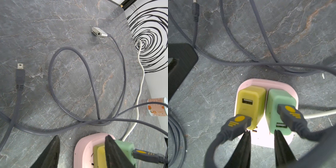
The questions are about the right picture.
| distance from fingertips to the green charger at 274,113 | 2.3 centimeters |
| range to the yellow charger at 251,101 from gripper tips | 3.4 centimeters |
